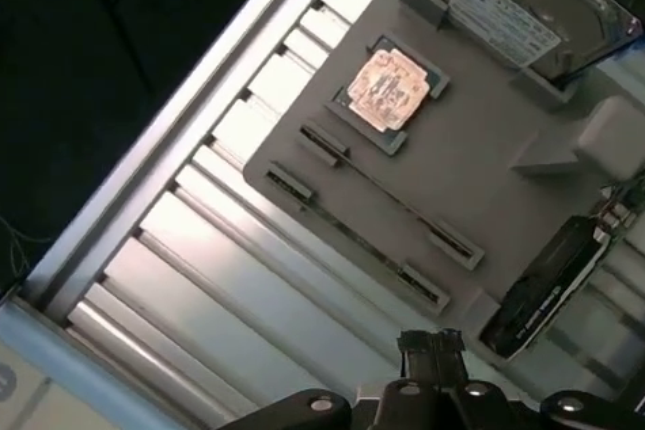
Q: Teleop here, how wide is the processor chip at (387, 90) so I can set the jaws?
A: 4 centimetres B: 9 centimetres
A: A: 4 centimetres
